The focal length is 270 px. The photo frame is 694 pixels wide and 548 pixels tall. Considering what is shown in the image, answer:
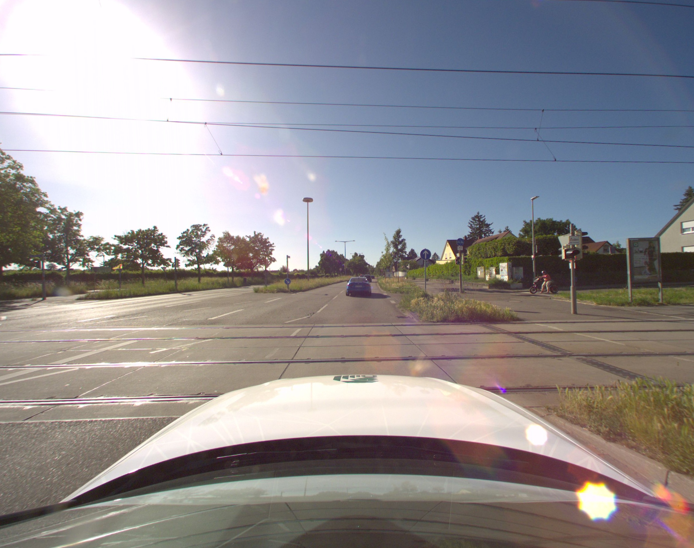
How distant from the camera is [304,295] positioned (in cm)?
2062

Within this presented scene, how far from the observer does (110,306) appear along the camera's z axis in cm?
1552

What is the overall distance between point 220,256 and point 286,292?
3009cm

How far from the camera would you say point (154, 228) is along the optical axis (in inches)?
1618

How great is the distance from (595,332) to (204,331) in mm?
10827

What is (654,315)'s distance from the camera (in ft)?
31.9

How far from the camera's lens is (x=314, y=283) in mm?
33948

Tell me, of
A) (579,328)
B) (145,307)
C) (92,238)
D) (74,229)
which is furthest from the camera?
(92,238)

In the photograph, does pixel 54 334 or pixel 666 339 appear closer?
pixel 666 339

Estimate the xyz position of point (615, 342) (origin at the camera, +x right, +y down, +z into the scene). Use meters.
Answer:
(6.00, 1.52, 5.84)

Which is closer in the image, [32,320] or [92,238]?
[32,320]

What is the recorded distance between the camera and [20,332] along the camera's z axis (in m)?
8.21

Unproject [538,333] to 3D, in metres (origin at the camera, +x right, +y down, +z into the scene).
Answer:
(5.09, 1.55, 7.00)

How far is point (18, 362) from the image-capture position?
5139 mm

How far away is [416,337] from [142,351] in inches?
245

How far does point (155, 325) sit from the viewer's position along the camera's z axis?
9111mm

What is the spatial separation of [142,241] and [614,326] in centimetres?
5216

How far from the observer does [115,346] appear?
20.6 feet

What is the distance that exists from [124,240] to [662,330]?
5084 cm

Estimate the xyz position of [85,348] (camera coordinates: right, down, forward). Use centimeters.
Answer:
(-594, 167, 620)

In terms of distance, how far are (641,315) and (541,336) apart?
682 cm

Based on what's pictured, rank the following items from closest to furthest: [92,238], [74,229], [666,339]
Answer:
[666,339] → [74,229] → [92,238]

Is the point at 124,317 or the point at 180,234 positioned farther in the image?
the point at 180,234
